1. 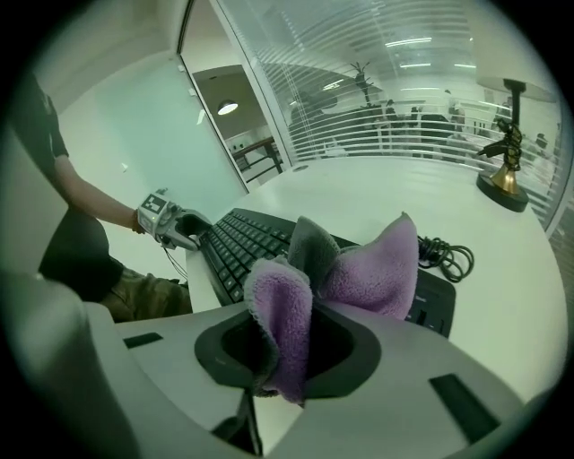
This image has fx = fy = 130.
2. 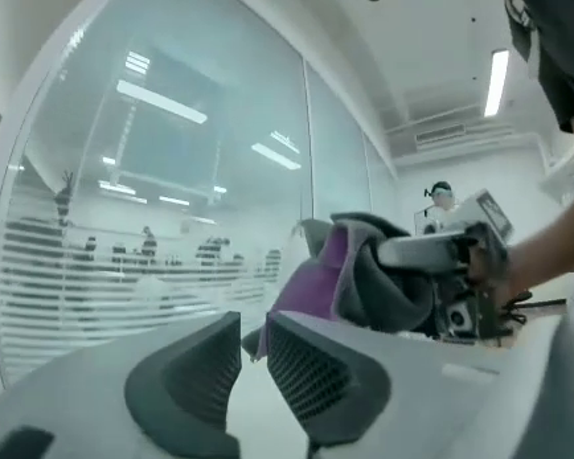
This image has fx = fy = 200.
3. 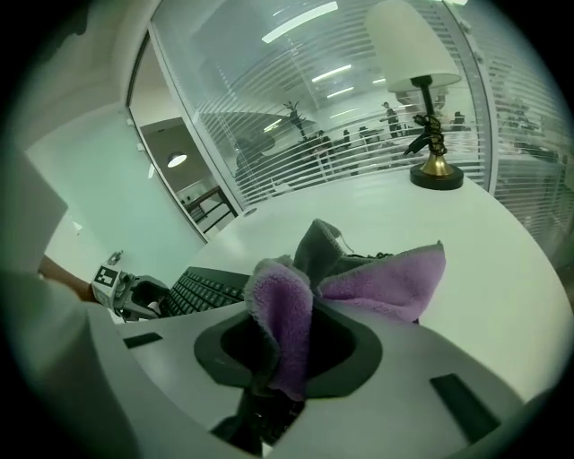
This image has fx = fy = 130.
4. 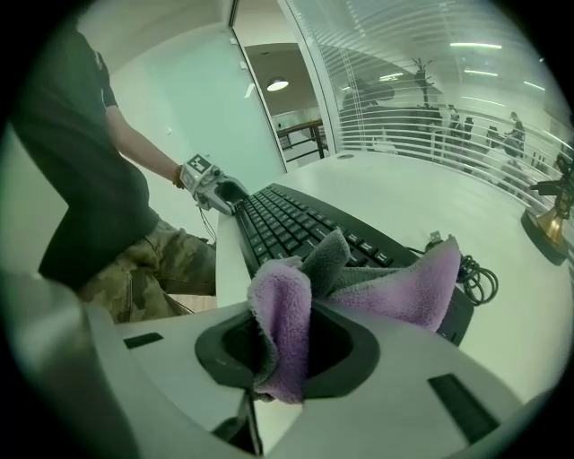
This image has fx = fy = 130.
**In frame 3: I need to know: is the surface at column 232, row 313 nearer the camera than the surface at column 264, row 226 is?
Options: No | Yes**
Yes

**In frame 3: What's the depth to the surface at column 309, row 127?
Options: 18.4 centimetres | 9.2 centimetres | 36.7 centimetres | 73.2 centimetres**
36.7 centimetres

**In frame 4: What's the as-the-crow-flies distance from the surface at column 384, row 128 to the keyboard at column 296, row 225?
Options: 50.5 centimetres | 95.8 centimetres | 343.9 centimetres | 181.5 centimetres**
50.5 centimetres

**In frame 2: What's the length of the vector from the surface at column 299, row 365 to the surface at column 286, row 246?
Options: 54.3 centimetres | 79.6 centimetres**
54.3 centimetres

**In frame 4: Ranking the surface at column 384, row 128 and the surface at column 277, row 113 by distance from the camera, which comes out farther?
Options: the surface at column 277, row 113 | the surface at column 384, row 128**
the surface at column 277, row 113

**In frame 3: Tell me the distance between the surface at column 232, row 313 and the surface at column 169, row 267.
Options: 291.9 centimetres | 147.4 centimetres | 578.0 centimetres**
147.4 centimetres

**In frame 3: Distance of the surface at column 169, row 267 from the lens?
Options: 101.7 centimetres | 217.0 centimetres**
101.7 centimetres

